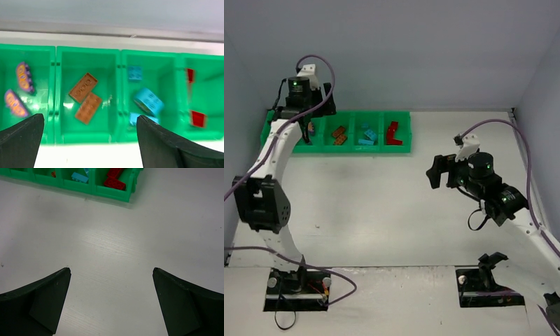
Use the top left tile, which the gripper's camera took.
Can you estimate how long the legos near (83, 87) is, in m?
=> 0.064 meters
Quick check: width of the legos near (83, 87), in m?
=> 0.031 meters
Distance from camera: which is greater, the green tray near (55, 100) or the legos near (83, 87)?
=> the legos
